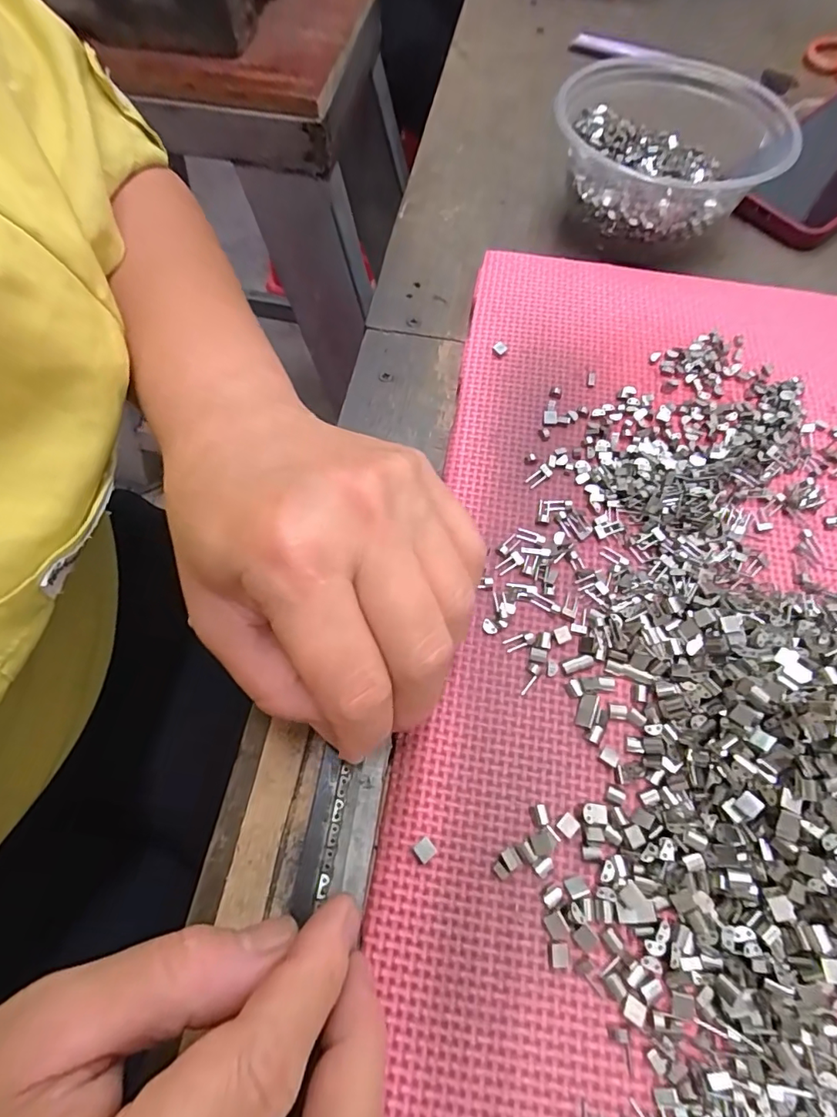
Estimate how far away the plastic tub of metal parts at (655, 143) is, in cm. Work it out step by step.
Endpoints: (561, 135), (802, 135)
True span: about 15.1 cm
Span in the image = 802 - 561 = 241 px
Focal length: about 510 px
Depth = focal length * true span / span in the image = 510 * 15.1 / 241 = 32.0 cm
